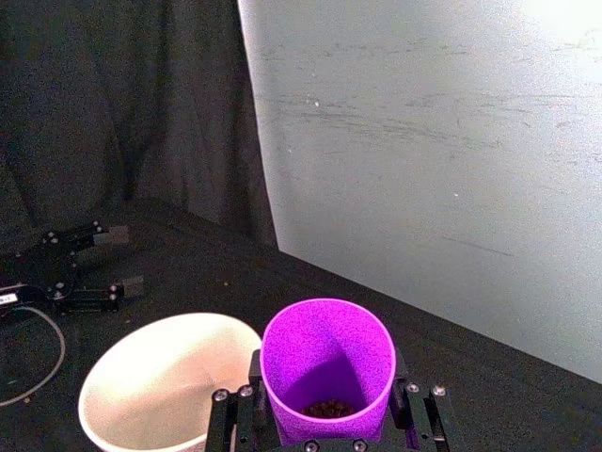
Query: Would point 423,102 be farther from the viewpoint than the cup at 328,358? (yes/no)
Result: yes
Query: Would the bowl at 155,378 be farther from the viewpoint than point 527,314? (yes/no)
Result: no
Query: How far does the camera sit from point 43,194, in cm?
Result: around 76.5 centimetres
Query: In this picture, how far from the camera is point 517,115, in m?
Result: around 0.571 metres
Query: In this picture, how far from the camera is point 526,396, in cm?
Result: around 33.6 centimetres
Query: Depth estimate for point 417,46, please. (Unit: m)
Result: around 0.635 metres
